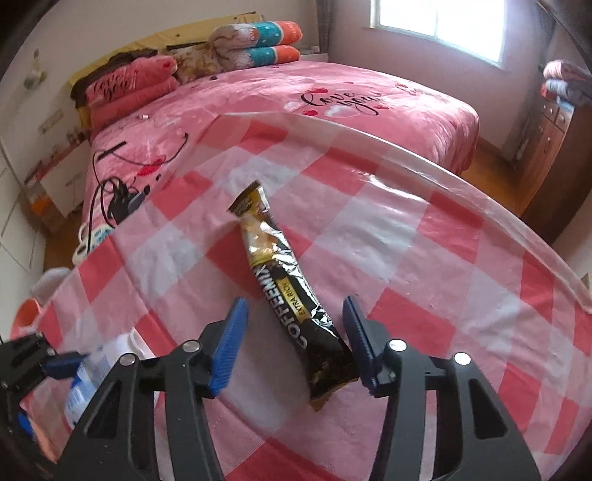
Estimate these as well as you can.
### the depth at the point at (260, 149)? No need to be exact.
230mm

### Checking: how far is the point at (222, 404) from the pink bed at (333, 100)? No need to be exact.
763mm

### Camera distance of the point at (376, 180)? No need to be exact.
191mm

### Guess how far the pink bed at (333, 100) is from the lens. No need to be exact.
611mm

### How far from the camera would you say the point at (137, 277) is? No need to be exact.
145mm

